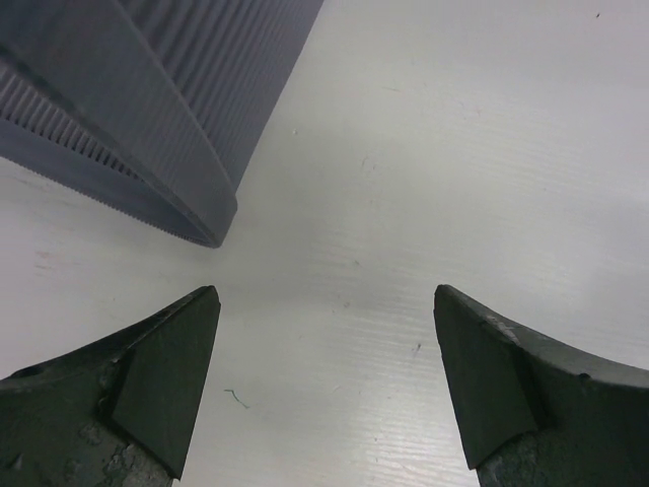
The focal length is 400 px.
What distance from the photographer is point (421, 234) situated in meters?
0.24

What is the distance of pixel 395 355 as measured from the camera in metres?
0.23

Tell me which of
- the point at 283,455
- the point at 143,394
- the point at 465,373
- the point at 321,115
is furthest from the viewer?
the point at 321,115

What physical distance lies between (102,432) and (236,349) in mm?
159

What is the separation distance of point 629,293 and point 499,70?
0.544 feet

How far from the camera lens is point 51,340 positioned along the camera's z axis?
22.3 cm

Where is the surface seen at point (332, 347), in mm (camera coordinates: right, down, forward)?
(1, 62, 233)

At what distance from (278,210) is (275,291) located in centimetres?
4.9

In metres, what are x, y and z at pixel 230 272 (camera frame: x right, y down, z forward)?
(-0.059, 0.018, 0.234)

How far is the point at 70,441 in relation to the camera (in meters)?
0.06

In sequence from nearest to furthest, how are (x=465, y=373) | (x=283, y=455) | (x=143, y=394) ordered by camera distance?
(x=143, y=394)
(x=465, y=373)
(x=283, y=455)

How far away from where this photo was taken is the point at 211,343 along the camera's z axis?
0.14 meters

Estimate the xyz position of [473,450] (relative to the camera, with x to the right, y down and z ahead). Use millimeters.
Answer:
(40, 59, 110)

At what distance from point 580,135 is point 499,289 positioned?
0.386 feet

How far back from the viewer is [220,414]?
0.22 meters

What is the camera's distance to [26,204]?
0.756 feet

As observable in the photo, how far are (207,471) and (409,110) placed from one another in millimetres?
247

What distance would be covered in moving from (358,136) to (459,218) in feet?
0.27

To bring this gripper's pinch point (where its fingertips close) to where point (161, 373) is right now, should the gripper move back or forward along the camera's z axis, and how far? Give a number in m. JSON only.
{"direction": "back", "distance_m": 0.050}

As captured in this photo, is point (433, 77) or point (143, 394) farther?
point (433, 77)

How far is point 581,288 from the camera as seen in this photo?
246 mm

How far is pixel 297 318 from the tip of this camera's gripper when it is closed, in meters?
0.09

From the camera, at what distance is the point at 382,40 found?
0.26m

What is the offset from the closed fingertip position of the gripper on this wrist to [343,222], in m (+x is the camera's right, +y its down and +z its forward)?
(0.010, -0.031, 0.092)

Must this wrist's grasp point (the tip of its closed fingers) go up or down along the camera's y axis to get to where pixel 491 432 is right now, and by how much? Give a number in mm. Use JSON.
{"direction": "down", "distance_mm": 28}

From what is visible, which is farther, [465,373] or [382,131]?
[382,131]
